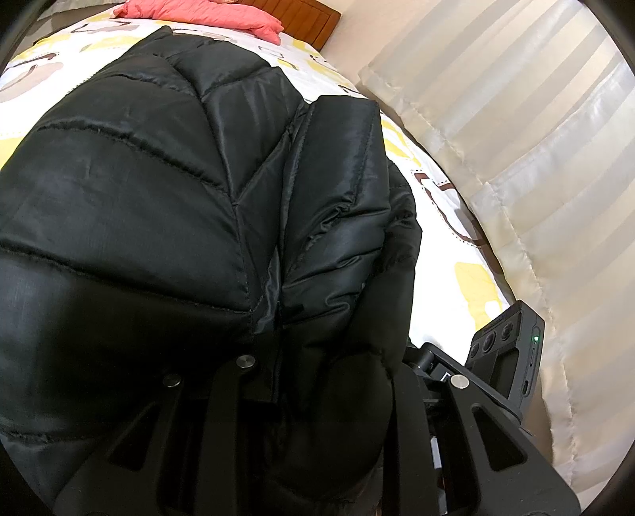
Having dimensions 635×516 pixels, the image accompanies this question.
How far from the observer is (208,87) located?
126 mm

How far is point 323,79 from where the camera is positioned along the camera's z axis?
69.0 centimetres

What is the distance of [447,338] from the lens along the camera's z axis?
0.822 ft

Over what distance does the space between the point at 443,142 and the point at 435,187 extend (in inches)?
7.75

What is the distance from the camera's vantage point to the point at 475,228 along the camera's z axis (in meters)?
0.553

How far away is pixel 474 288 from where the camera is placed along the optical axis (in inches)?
14.55

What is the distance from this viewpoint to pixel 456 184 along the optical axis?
1.987ft

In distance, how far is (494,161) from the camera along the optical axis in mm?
491

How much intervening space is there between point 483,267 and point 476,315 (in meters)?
0.189

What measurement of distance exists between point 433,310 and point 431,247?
12.0 cm

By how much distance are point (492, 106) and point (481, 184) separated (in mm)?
255

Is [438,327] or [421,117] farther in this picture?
[421,117]

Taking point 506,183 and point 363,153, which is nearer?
point 363,153

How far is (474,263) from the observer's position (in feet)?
1.417

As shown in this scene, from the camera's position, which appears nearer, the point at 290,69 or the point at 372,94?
the point at 290,69

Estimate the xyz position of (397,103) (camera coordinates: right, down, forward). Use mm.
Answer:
(298, -575, 751)

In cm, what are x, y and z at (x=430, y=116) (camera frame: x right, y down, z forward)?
(36.5, -45.7, 64.5)

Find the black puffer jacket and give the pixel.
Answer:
[158,198]
